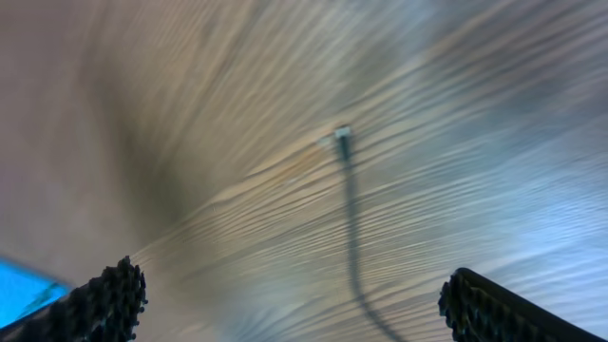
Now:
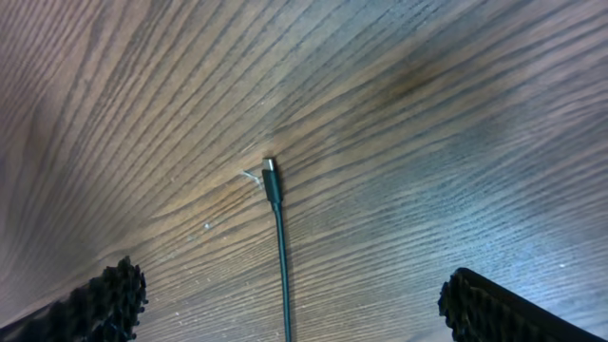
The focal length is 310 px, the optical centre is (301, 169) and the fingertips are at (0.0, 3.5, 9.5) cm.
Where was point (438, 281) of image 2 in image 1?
[475, 224]
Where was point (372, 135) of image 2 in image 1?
[426, 107]
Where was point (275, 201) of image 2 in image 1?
[342, 162]
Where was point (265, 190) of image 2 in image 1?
[335, 153]
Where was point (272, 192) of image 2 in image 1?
[340, 155]
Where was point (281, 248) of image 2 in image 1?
[349, 197]
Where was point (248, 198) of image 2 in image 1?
[322, 159]
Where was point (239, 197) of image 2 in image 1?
[315, 158]
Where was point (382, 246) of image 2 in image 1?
[433, 195]
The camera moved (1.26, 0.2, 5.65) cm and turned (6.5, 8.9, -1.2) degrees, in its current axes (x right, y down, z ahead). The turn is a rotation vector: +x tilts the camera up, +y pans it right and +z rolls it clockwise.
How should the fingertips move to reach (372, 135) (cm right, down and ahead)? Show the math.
Match in image 1: (426, 107)
Lens distortion: small
Without the rotation = (426, 107) rotated by (-6.5, -8.9, 1.2) degrees = (372, 147)
Disparity in y = 147 - 135 = 12 px
Pixels from centre = 147 - 169 = -22 px
Depth = (focal length * move down - pixels from centre * move ahead) / disparity = (310 * 0.2 - (-22) * 5.65) / 12 = (62 - (-124.3)) / 12 = 186.3 / 12 = 15.5 cm
Right of the camera = (x - centre x) * depth / focal length = (372 - 301) * 15.5 / 310 = 3.5 cm
Down from the camera = (y - centre y) * depth / focal length = (135 - 169) * 15.5 / 310 = -1.7 cm
From the fingertips = (right, down, depth) - fingertips = (3.5, -1.7, 15.5) - (0.0, 3.5, 9.5) = (3.5, -5.2, 6.0) cm
Between the fingers? no
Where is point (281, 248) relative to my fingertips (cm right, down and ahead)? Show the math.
Match in image 1: (349, 197)
Lens distortion: small
Without the rotation = (349, 197) rotated by (-6.5, -8.9, 1.2) degrees = (300, 233)
Disparity in x = 300 - 281 = 19 px
Pixels from centre = 300 - 301 = -1 px
Depth = (focal length * move right - pixels from centre * move ahead) / disparity = (310 * 1.26 - (-1) * 5.65) / 19 = (390.6 - (-5.65)) / 19 = 396.25 / 19 = 20.9 cm
Right of the camera = (x - centre x) * depth / focal length = (281 - 301) * 20.9 / 310 = -1.3 cm
Down from the camera = (y - centre y) * depth / focal length = (248 - 169) * 20.9 / 310 = 5.3 cm
From the fingertips = (right, down, depth) - fingertips = (-1.3, 5.3, 20.9) - (0.0, 3.5, 9.5) = (-1.3, 1.8, 11.4) cm
Between the fingers? no
